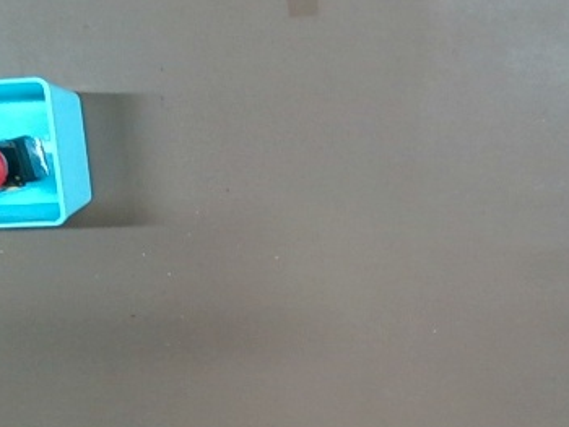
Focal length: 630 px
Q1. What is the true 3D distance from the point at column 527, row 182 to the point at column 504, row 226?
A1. Around 41 millimetres.

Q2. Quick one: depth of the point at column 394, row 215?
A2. Around 527 millimetres.

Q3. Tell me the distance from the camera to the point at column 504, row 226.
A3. Around 519 millimetres.

